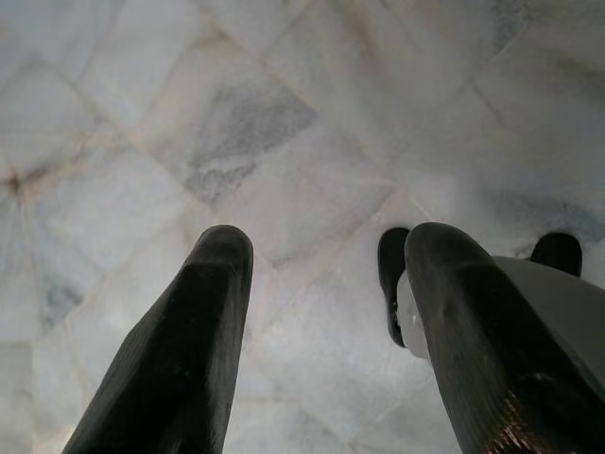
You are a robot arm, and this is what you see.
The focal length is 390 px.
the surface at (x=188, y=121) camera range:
67.8cm
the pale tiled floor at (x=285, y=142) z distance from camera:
65.2cm
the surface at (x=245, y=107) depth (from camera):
66.0cm
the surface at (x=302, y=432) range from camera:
67.6cm
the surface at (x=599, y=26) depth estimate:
57.2cm
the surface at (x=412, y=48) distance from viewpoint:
61.3cm
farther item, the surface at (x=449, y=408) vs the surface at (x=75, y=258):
the surface at (x=75, y=258)
